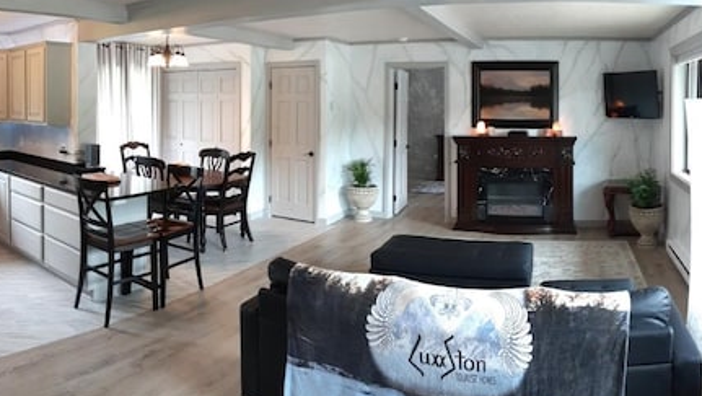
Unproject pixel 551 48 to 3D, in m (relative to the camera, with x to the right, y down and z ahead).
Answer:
(2.37, -1.79, 8.37)

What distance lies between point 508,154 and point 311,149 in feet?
7.67

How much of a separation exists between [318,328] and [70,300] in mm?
2938

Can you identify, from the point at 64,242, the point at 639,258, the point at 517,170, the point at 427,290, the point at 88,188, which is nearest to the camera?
the point at 427,290

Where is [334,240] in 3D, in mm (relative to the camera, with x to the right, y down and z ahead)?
(-185, 463, 7561)

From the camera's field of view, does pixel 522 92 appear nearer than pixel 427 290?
No

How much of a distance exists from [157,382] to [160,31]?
309cm

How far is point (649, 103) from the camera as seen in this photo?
7641 millimetres

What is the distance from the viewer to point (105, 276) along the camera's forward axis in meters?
4.66

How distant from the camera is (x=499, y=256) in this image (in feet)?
14.7

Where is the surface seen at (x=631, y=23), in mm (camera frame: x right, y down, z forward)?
(2696, -1687, 6843)

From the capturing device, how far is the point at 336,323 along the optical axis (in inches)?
111

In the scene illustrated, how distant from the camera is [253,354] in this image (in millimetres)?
3111

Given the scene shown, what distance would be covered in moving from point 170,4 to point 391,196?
178 inches

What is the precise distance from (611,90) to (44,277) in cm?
629

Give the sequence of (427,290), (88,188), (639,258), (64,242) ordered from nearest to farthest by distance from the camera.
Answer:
(427,290) < (88,188) < (64,242) < (639,258)

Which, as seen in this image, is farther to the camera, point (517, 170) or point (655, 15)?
point (517, 170)

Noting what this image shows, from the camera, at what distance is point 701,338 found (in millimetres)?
4191

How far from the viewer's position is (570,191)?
8.18m

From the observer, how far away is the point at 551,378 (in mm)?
2581

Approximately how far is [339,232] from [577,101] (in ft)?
10.6

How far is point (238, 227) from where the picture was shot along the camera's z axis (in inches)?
320

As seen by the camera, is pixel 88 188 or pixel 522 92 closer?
pixel 88 188
